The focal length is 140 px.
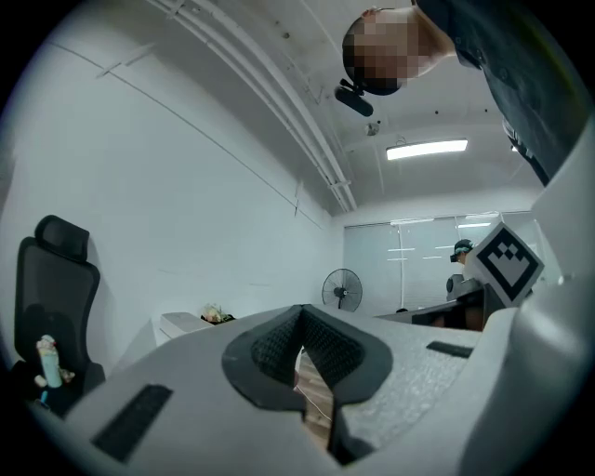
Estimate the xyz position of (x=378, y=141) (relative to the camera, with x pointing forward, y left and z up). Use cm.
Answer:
(209.6, -148.2, 175.5)

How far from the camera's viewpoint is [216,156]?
104.3cm

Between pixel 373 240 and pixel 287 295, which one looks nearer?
pixel 287 295

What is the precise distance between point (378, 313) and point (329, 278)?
3.606 feet

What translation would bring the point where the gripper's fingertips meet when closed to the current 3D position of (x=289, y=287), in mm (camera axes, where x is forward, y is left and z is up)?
(1655, 125, -616)

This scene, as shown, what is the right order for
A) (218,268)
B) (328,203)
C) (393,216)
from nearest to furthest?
(218,268), (393,216), (328,203)

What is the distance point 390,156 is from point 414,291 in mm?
2227

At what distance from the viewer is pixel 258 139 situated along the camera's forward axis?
4.895 ft

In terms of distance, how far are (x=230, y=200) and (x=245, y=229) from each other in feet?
1.003

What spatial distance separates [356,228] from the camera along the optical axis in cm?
289.5

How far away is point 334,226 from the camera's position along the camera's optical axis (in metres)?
3.153

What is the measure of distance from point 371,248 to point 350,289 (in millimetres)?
950

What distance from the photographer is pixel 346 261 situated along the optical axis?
2.752 m

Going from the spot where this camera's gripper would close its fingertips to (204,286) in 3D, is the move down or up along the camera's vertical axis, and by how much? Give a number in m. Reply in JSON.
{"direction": "down", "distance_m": 0.328}

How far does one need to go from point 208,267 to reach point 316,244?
184.1 centimetres

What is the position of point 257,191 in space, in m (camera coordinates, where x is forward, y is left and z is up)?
(1.450, 0.439, 0.484)

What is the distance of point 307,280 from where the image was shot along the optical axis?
6.988 ft

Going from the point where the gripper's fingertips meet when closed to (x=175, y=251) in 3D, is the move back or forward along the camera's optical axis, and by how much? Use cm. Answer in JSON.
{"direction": "forward", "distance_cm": 65.9}

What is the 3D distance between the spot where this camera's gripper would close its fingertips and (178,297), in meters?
1.104

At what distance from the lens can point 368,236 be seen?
106.50 inches

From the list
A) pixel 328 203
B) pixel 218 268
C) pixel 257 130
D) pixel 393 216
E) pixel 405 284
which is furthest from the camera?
pixel 328 203

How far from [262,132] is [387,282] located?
10.108 feet

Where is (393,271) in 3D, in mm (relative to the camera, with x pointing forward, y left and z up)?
(2241, -1735, -631)

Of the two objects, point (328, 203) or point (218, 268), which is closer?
point (218, 268)

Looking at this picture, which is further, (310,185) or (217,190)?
(310,185)

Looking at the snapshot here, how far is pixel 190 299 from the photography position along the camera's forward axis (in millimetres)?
808

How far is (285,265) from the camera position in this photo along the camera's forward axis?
174.8cm
